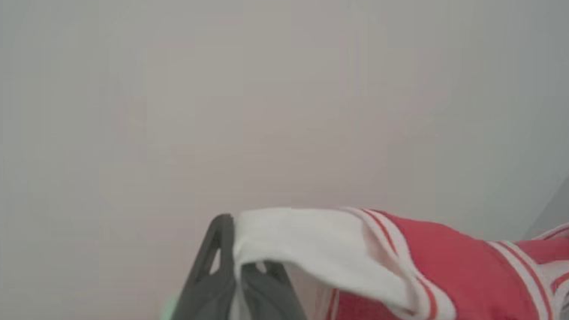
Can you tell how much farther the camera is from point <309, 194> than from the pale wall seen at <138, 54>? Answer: ~4.2 inches.
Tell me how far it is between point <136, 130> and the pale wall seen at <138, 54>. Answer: ~2.1 inches.
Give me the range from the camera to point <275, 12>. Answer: ~11.1 inches.
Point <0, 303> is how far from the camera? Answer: ~10.2 inches.
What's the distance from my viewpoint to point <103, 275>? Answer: ~11.3 inches.
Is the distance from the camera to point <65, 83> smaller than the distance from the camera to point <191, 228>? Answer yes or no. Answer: Yes.
